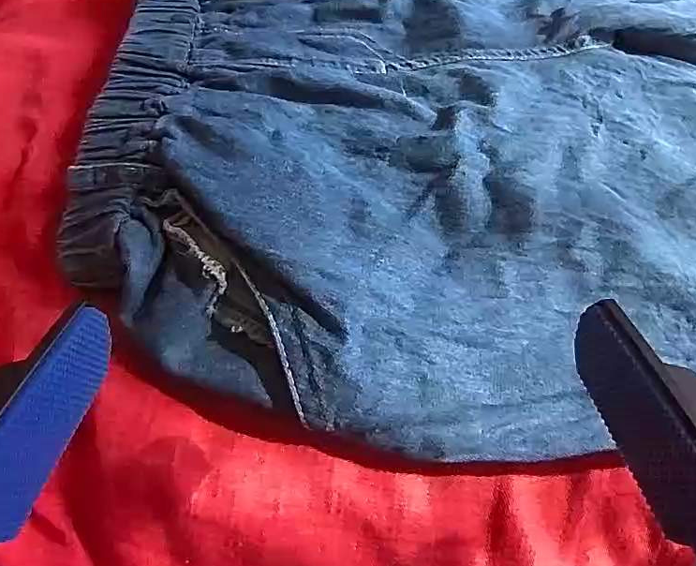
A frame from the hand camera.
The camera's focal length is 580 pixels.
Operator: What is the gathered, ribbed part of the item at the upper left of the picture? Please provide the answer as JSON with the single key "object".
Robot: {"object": "elastic waistband"}
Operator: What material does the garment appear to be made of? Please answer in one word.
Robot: Denim
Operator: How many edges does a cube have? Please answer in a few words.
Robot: A cube has twelve edges.
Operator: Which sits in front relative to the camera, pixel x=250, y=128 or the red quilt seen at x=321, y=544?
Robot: the red quilt seen at x=321, y=544
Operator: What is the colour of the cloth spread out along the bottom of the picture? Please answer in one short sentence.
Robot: The cloth is red.
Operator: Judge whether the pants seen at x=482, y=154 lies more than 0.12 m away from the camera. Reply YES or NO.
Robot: YES
